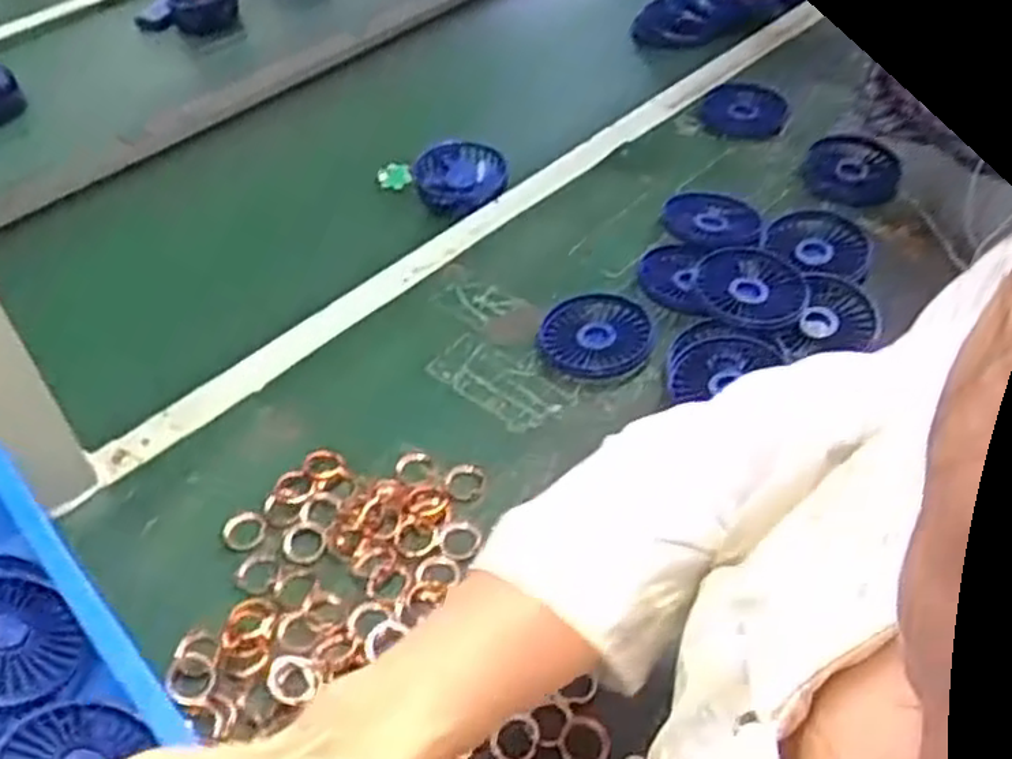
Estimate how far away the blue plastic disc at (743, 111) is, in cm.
96.8
